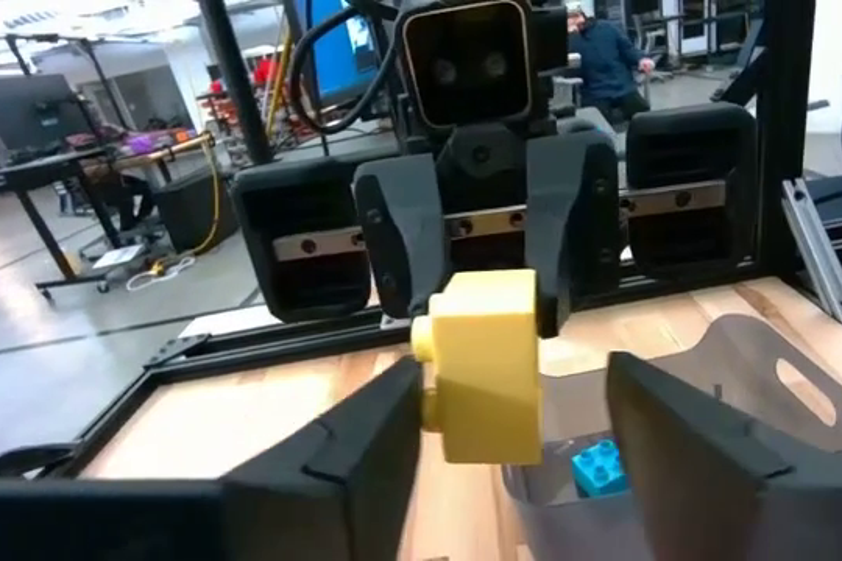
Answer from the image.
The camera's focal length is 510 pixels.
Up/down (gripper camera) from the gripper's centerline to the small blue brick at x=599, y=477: down
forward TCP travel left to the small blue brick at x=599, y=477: 166mm
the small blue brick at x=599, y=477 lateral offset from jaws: 70mm right
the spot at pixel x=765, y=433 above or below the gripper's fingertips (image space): below
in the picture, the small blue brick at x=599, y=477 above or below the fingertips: below
